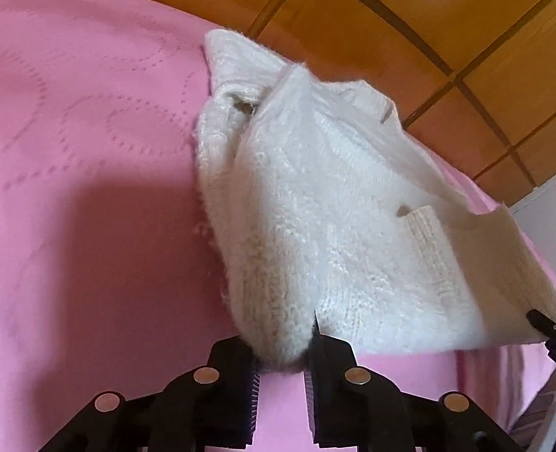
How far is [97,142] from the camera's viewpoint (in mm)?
169

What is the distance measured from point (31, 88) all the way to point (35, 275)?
0.141 meters

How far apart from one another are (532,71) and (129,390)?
2.869 feet

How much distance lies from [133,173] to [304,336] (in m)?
0.134

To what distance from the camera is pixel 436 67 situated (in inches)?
20.39

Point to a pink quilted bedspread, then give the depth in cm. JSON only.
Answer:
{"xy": [20, 200], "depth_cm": 12.2}

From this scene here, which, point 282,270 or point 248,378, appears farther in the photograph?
point 282,270

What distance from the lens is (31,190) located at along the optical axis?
0.420 feet

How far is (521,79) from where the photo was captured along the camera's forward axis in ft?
1.755

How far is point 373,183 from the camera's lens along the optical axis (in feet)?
1.012

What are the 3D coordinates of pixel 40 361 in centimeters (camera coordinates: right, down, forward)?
(-9.5, 5.3, 9.4)

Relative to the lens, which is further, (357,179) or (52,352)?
(357,179)

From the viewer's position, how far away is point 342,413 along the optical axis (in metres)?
0.066

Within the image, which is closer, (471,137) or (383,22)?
(383,22)

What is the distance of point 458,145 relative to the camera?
2.373 feet

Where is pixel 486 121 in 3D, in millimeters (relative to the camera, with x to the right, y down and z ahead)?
(514, -262, 652)

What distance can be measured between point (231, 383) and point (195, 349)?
2.77 inches

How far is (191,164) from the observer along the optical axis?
7.92 inches
